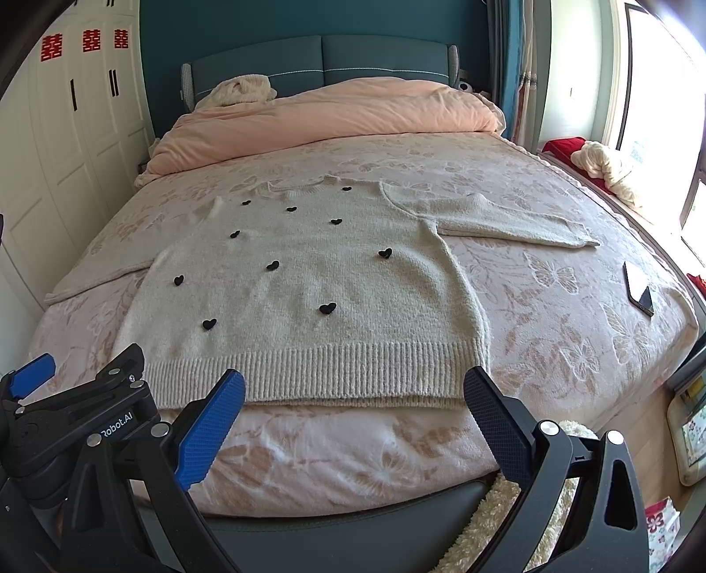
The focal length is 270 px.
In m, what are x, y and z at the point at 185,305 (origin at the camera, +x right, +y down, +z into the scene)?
(-0.238, 0.011, 0.335)

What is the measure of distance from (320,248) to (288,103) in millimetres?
914

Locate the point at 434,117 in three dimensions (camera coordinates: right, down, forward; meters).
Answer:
(0.380, -0.849, 1.057)

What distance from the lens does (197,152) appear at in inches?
32.09

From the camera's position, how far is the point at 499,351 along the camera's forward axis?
0.281 meters

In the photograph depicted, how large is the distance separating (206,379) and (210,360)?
2.5cm

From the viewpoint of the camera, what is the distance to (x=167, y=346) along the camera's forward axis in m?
0.282

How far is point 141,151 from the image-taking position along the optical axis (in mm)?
1329

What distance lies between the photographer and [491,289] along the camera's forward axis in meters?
0.351

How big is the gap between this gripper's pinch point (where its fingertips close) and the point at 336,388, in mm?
131

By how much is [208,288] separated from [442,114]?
4.242 feet

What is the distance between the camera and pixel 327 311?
314 mm

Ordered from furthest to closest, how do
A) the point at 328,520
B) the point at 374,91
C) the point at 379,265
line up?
the point at 374,91 > the point at 379,265 > the point at 328,520

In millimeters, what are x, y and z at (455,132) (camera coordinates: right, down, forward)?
(506, -832, 1133)

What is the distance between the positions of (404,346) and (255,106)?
1320mm

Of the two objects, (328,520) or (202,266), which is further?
(202,266)

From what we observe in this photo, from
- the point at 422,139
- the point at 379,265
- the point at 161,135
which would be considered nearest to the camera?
the point at 379,265

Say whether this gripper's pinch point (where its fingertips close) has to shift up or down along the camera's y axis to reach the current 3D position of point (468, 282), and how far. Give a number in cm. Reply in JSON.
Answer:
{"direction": "up", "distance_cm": 5.5}

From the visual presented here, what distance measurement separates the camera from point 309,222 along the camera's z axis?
18.58 inches

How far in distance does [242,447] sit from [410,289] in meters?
0.265

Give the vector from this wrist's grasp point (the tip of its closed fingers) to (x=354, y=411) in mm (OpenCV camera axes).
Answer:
(-1, 71, 116)

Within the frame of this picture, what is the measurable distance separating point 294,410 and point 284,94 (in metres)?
1.824

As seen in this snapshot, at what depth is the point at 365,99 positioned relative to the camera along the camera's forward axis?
3.259ft

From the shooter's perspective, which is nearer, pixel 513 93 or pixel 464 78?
pixel 513 93

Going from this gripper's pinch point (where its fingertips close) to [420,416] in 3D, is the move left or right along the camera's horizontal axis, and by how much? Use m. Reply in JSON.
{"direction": "right", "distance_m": 0.061}

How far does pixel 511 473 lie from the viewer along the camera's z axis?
0.064 metres

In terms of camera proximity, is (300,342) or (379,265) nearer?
(300,342)
